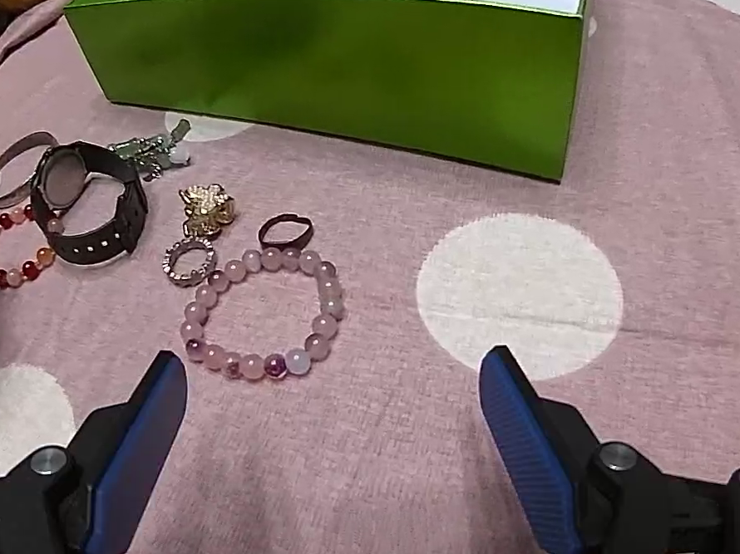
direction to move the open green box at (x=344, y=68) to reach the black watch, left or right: left
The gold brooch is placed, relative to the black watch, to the right in this shot.
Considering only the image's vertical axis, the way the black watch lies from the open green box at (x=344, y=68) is down.
